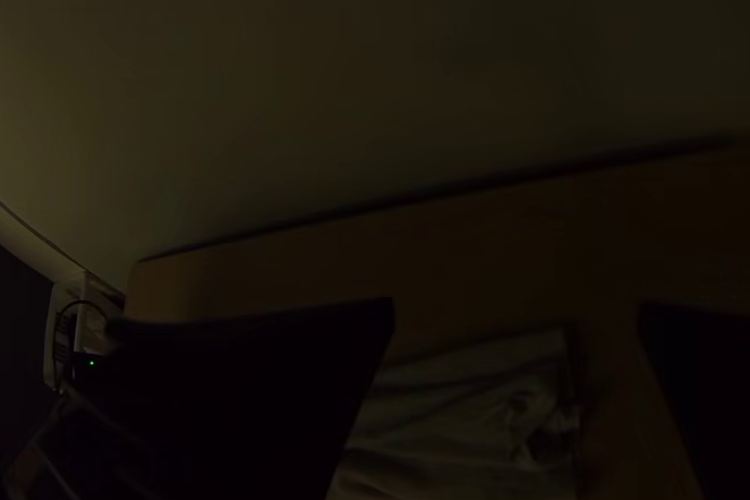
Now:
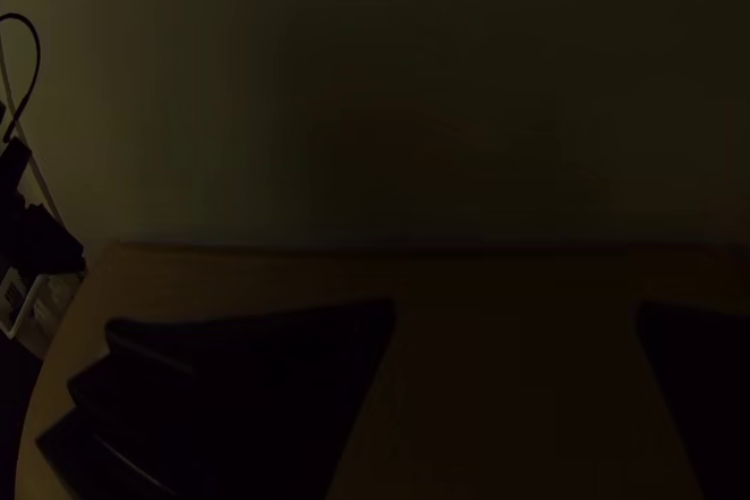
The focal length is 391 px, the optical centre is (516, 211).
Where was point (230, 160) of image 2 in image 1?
[228, 153]
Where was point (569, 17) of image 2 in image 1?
out of view
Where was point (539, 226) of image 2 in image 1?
[570, 140]
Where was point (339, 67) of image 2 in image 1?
[321, 34]
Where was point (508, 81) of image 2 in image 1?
[522, 9]
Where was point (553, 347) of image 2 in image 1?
[606, 273]
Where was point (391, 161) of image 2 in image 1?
[404, 111]
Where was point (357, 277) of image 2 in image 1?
[395, 230]
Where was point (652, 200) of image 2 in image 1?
[683, 102]
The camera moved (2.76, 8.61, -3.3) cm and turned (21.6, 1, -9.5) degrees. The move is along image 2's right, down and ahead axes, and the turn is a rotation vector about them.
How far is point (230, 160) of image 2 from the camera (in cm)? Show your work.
Same point in image 1: (228, 153)
Lens distortion: too large to triangulate
Depth ≈ 43.0 cm
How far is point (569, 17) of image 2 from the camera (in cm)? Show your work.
Same point in image 1: out of view, so can't triangulate
Depth ≈ 35.0 cm
